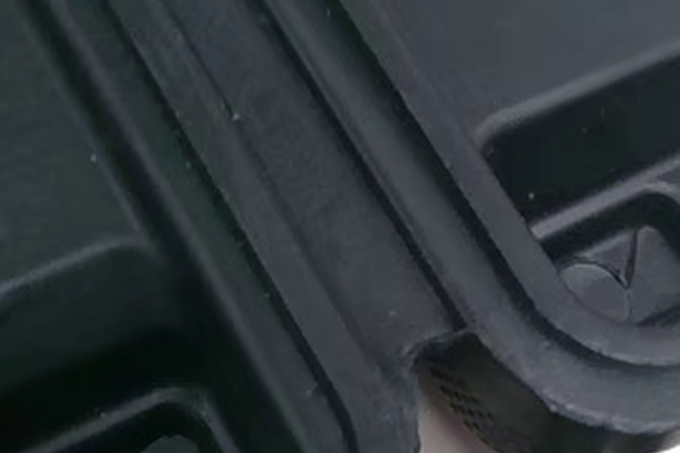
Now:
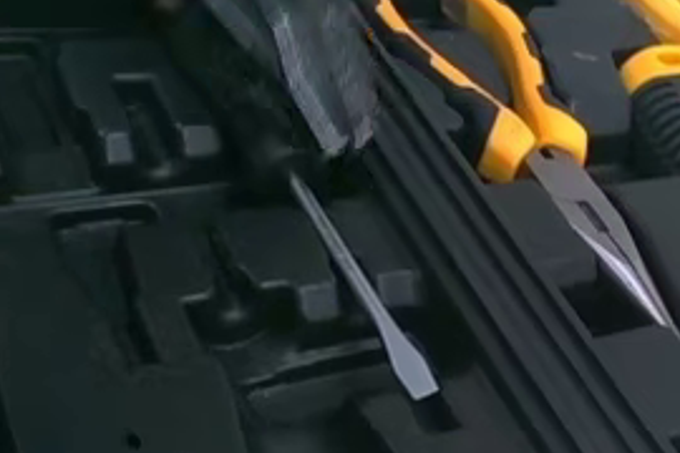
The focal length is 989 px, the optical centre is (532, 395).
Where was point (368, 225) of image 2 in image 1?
out of view
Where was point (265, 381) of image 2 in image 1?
out of view
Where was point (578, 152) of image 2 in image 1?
out of view
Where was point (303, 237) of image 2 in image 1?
out of view
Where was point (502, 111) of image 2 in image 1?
out of view
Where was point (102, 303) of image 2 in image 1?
out of view
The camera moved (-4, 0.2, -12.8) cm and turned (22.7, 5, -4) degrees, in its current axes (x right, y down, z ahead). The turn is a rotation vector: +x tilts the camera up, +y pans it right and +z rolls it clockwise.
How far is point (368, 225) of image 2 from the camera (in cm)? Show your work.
Match in image 1: out of view, so can't triangulate
Depth by eye ≈ 23.8 cm
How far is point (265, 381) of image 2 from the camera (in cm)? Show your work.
Match in image 1: out of view, so can't triangulate
Depth by eye ≈ 20.3 cm
